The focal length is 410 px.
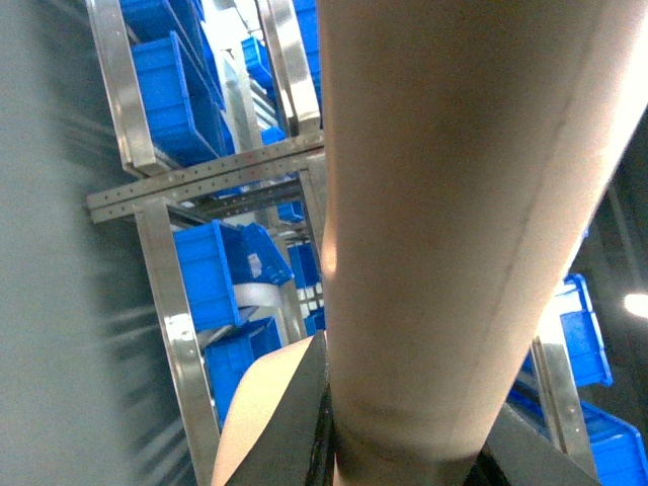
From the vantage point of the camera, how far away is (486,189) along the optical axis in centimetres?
4.4

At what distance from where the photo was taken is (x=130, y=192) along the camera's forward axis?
1.400 metres

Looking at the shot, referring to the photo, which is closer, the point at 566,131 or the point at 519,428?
the point at 566,131

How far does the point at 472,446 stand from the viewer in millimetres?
63

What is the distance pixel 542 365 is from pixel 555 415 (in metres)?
0.154

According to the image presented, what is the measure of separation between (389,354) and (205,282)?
130.2 cm

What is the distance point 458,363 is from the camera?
0.055m

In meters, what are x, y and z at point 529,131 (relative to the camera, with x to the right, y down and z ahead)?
(0.020, -0.012, 0.041)

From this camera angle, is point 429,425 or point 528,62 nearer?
point 528,62

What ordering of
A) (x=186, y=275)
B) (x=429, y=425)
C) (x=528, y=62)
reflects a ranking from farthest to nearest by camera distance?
(x=186, y=275), (x=429, y=425), (x=528, y=62)

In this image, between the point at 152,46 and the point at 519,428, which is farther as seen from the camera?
the point at 152,46

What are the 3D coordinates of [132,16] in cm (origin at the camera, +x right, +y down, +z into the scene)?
(-65.0, -75.6, 132.8)

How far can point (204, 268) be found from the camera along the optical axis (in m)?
1.291

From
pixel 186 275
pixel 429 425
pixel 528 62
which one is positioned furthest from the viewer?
pixel 186 275

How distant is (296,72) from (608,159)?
1297 millimetres

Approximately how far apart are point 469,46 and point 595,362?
152.7 centimetres

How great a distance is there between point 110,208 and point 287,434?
5.085ft

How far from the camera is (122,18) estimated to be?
130.2 centimetres

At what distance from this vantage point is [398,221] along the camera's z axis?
0.156ft

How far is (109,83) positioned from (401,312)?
1511 mm

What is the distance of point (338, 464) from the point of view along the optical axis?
0.075 m

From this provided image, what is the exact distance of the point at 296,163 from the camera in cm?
130.8

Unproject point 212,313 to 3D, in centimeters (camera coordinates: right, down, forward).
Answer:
(-37.8, 20.2, 128.6)
